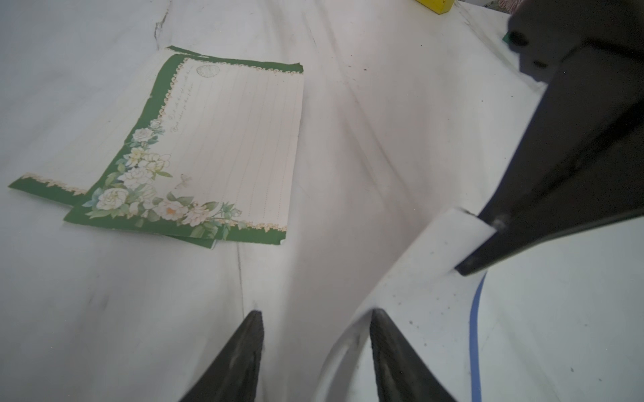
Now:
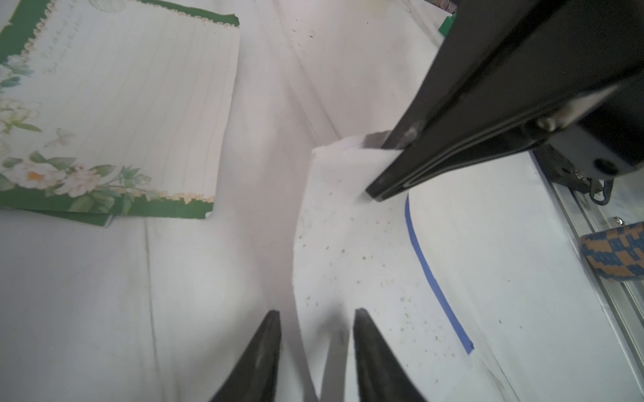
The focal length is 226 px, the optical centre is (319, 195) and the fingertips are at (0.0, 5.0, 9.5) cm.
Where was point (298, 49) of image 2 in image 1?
[352, 84]
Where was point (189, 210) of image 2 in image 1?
[268, 237]
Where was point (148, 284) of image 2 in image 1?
[240, 295]
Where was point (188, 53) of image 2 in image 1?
[264, 103]
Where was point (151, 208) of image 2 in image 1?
[242, 235]
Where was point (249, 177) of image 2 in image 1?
[313, 208]
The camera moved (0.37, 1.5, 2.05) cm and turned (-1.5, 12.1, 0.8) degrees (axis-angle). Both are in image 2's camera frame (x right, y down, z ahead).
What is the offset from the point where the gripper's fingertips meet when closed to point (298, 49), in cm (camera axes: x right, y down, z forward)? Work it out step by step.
Match in image 1: (352, 84)
Lens distortion: small
Corrected for the turn = (352, 84) rotated by (1.5, -12.1, -0.8) degrees = (303, 77)
Parallax in y = 77 − 49 = 28 px
Pixels from centre = 77 − 195 = -118 px
Depth = (focal length × move down − pixels from centre × move ahead) / parallax = (226 × 1.5 − (-118) × 2.05) / 28 = (339 − (-241.9)) / 28 = 580.9 / 28 = 20.7 cm
Right of the camera ≈ -1.9 cm
Down from the camera ≈ -12.6 cm
Offset = (right, down, depth) − fingertips = (-1.9, -12.6, 20.7) − (0.0, 5.0, 9.5) = (-1.9, -17.6, 11.2) cm
If I closed now, would that point be between the fingertips? no
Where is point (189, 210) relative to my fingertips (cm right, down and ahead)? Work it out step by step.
Match in image 1: (268, 237)
Lens distortion: small
Corrected for the turn = (268, 237) rotated by (1.5, -12.1, -0.8) degrees = (215, 235)
Parallax in x = 215 − 189 = 26 px
Pixels from centre = 215 − 319 = -104 px
Depth = (focal length × move right − pixels from centre × move ahead) / parallax = (226 × 0.37 − (-104) × 2.05) / 26 = (83.62 − (-213.2)) / 26 = 296.82 / 26 = 11.4 cm
Right of the camera = (x − centre x) × depth / focal length = (189 − 319) × 11.4 / 226 = -6.6 cm
Down from the camera = (y − centre y) × depth / focal length = (210 − 195) × 11.4 / 226 = 0.8 cm
Offset = (right, down, depth) − fingertips = (-6.6, 0.8, 11.4) − (0.0, 5.0, 9.5) = (-6.6, -4.2, 1.9) cm
If I closed now, would that point be between the fingertips? no
